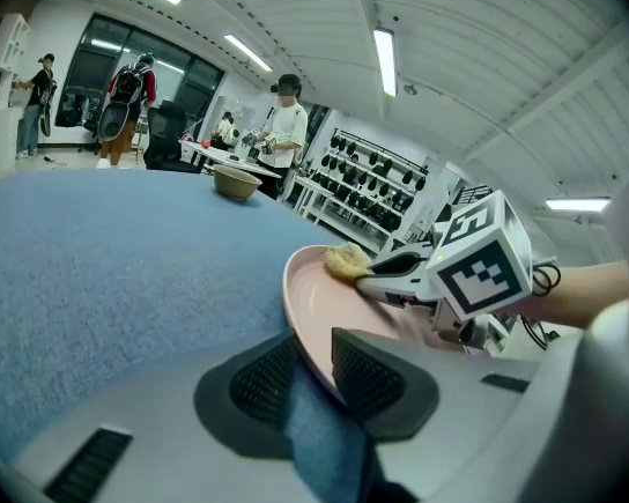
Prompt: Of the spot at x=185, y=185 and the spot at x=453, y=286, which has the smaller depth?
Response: spot at x=453, y=286

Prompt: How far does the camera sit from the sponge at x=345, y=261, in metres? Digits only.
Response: 0.245

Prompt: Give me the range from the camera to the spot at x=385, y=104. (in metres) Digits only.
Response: 2.486

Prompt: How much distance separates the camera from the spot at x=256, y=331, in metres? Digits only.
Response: 0.131

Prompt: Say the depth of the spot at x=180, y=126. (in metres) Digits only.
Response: 1.407

